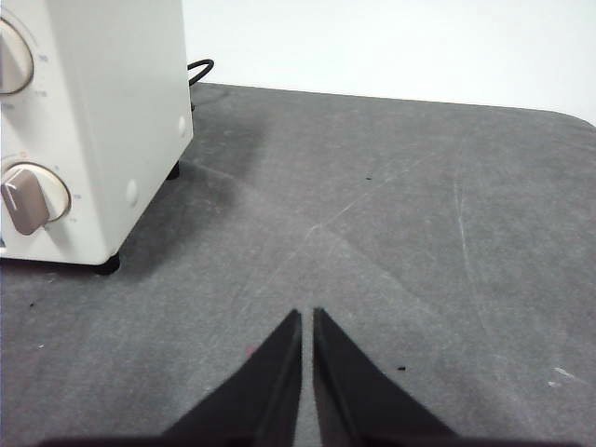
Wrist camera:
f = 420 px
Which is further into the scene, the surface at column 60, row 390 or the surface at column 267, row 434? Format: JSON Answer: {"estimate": "surface at column 60, row 390"}
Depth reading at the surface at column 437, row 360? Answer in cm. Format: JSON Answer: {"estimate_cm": 25.5}
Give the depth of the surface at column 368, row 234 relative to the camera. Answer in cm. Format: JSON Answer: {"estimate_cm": 36.0}
